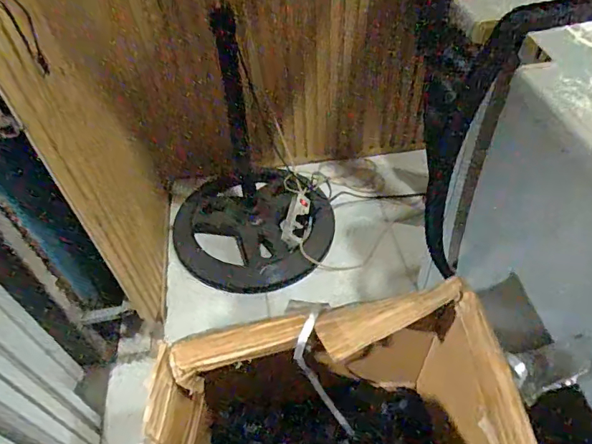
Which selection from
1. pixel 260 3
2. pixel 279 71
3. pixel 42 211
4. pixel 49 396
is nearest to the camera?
pixel 42 211

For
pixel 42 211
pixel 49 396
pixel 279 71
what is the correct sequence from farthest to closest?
pixel 279 71, pixel 49 396, pixel 42 211

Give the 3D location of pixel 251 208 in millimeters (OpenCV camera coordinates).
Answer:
(-133, -39, 1386)

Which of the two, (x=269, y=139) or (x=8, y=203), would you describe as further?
(x=269, y=139)

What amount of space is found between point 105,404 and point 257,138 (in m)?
0.801

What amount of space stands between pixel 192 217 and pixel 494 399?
3.292 feet

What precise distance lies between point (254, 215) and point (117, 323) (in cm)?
48.4

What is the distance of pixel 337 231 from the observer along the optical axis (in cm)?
138.3

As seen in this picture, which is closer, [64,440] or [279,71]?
[64,440]

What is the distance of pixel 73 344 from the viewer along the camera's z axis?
1.038 m

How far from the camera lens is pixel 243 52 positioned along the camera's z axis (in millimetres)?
1215

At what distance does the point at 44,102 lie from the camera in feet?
2.285

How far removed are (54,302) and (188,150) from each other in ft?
1.728

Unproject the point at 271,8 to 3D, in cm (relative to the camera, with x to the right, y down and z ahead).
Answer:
(-6.2, -53.7, 116.8)

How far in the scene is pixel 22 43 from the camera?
0.641 meters

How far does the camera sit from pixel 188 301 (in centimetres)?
134.0

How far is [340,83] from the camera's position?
4.464ft

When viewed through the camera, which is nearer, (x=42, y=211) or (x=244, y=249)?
(x=42, y=211)

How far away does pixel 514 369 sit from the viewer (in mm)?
522

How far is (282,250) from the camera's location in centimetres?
135.9

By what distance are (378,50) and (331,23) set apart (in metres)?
0.162

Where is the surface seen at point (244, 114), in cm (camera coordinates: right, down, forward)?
(-14.7, -30.5, 131.7)

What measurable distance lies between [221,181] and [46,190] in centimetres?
59.5
